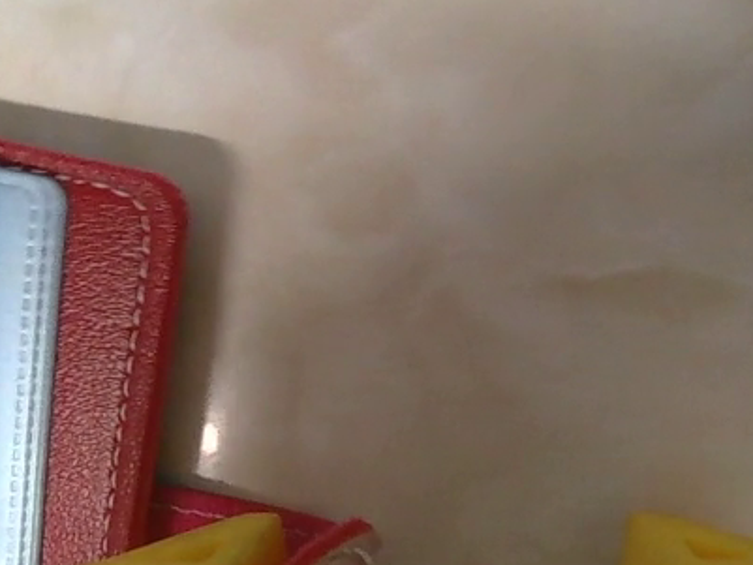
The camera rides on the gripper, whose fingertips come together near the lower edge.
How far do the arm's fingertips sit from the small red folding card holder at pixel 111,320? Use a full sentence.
The straight-line distance between the gripper tips and the small red folding card holder at pixel 111,320 is 2.0 in.
